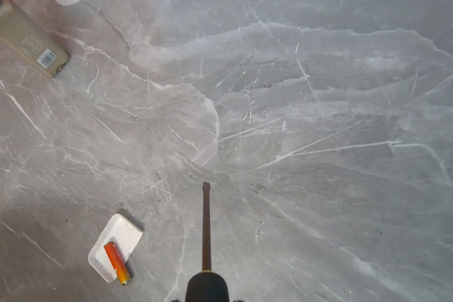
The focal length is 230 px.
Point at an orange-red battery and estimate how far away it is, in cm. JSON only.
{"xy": [116, 259], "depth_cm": 22.7}
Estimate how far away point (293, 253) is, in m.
0.193
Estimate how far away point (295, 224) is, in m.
0.198
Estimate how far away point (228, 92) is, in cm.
24.9
